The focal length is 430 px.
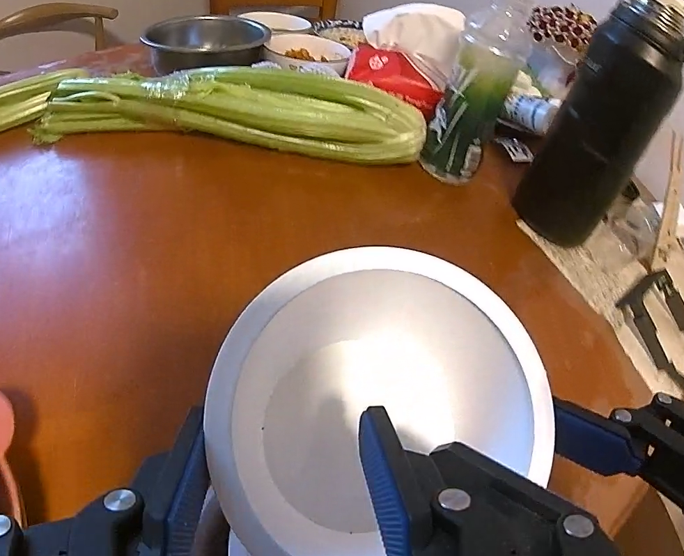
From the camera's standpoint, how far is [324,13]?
1.141 metres

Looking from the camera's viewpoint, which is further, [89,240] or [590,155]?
[590,155]

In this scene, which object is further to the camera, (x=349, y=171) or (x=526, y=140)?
(x=526, y=140)

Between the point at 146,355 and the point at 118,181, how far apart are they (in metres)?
0.185

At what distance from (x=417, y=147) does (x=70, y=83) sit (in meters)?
0.375

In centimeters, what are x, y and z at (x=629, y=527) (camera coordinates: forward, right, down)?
(23.2, 22.9, 18.2)

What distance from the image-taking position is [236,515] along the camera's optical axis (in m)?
0.092

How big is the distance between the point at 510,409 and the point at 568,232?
0.344m

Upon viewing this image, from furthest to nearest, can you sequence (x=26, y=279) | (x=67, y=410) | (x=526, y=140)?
(x=526, y=140)
(x=26, y=279)
(x=67, y=410)

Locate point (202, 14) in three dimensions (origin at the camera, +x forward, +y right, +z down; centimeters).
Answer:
(114.6, -42.2, -86.8)

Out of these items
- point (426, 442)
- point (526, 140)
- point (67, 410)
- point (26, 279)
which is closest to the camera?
point (426, 442)

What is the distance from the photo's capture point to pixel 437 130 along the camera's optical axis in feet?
1.365

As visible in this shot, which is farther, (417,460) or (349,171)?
(349,171)

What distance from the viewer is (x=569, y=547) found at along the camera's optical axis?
6.1 cm

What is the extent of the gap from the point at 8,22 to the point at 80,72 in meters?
0.837

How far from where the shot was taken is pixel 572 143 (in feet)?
1.171

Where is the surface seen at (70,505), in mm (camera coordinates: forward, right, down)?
(168, -141, 119)

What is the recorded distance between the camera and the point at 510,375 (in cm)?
13.4

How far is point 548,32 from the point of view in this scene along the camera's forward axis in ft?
1.894

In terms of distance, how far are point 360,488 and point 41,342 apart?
222 millimetres

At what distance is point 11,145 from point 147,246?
0.806ft

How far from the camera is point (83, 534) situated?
57 millimetres

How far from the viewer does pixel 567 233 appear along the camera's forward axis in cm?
40.9
